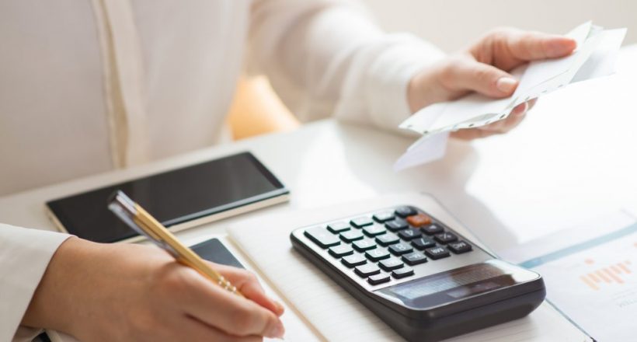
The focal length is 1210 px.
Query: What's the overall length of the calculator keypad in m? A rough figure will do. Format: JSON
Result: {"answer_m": 0.10}
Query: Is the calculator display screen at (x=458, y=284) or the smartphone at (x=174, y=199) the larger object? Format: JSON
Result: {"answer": "smartphone"}
